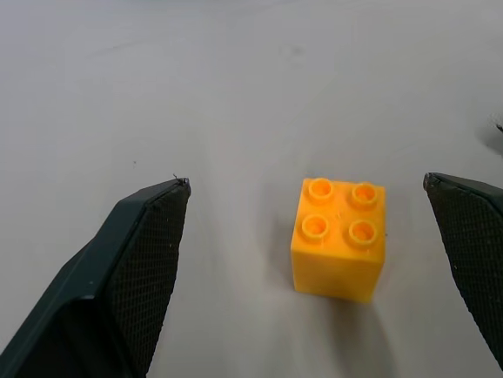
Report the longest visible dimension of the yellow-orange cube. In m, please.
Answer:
0.046
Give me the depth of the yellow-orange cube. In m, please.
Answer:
0.120
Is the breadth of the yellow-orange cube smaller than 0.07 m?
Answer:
Yes
